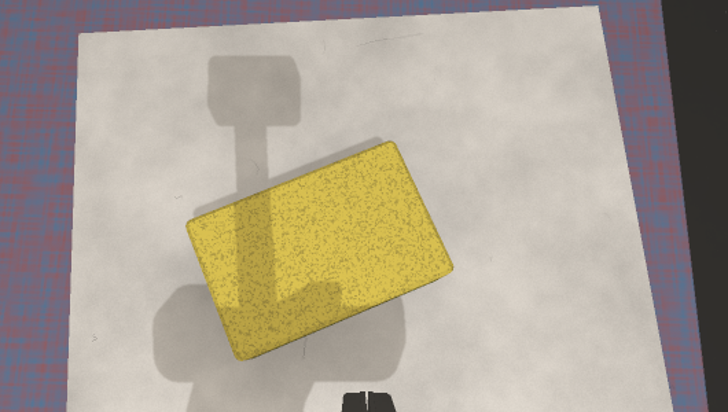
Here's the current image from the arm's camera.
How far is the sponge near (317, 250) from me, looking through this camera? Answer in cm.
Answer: Depth: 22.6 centimeters.
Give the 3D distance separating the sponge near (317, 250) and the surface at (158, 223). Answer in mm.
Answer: I get 95 millimeters.
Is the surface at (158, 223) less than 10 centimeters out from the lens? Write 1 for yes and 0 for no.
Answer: 0
